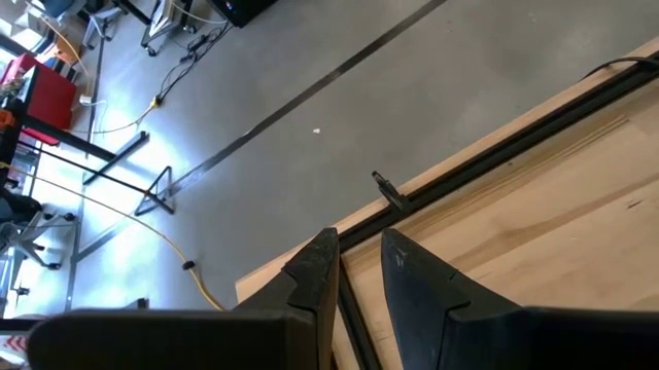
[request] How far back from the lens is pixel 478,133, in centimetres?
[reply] 136.5
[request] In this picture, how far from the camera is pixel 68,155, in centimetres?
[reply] 316.3
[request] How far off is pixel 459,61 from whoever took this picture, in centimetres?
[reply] 154.4
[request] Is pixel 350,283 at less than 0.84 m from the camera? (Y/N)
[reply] Y
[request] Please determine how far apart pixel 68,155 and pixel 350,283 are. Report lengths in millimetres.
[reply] 3751
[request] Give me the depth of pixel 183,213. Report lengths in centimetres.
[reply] 210.4
